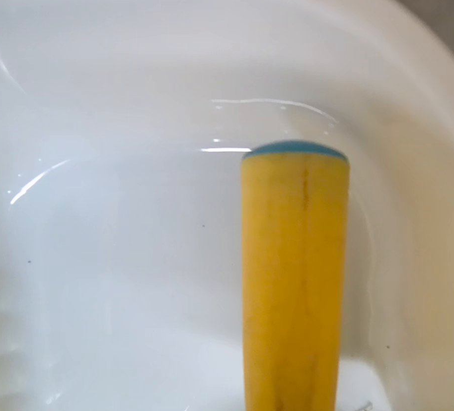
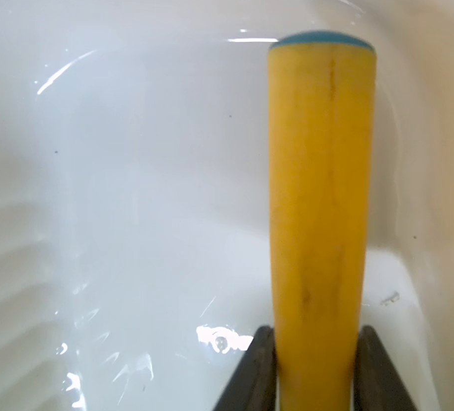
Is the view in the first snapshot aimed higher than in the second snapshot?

yes

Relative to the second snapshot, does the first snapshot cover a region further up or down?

up

